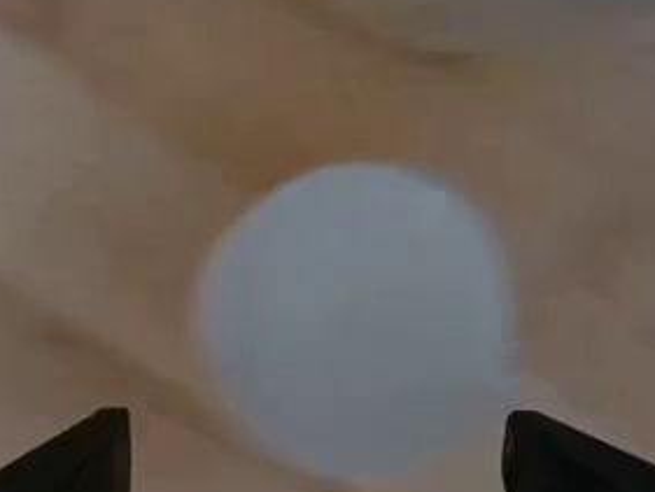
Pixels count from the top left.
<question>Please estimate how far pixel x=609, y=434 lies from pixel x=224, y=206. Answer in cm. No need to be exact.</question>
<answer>11</answer>
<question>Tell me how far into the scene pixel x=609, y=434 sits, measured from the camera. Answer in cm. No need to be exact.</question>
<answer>20</answer>
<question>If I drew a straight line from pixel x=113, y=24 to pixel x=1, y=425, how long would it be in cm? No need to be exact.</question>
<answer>9</answer>
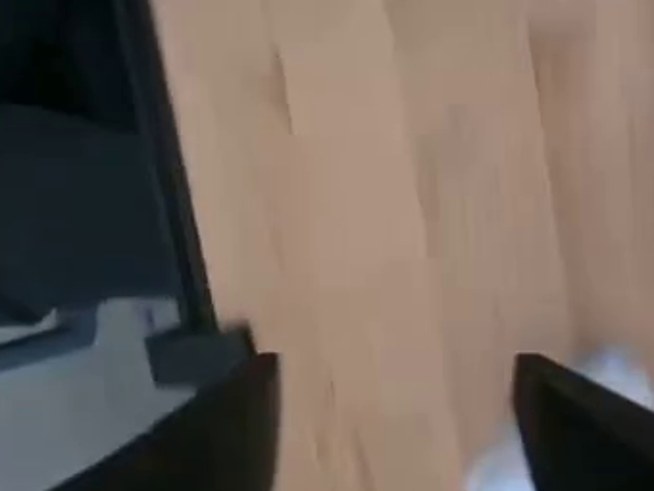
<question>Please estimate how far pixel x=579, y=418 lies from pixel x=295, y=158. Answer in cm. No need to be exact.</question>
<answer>18</answer>
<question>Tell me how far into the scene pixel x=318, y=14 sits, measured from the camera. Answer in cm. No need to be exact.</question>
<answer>24</answer>
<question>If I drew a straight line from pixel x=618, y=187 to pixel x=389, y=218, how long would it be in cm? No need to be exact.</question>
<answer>8</answer>
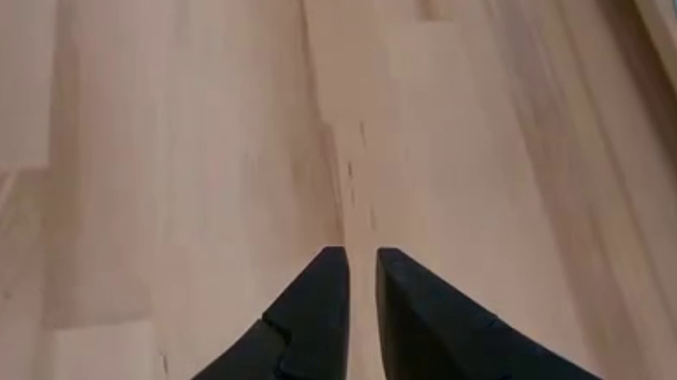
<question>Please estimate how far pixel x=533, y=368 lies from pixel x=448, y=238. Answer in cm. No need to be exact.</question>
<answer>23</answer>
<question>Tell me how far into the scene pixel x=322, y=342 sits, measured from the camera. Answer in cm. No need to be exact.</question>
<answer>7</answer>
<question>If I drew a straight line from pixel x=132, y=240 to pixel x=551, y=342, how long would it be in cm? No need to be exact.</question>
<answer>21</answer>
